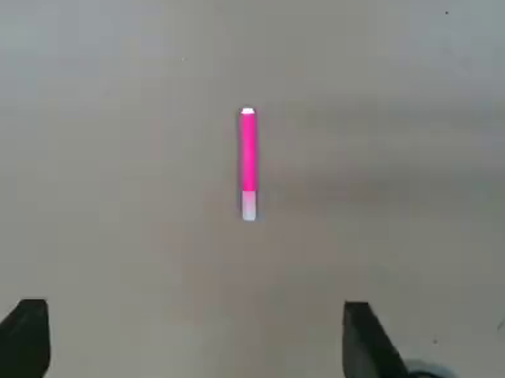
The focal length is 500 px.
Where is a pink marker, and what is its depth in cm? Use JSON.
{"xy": [247, 114], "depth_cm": 57.7}
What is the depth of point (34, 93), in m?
0.57
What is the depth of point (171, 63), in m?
0.57
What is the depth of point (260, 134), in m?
0.58
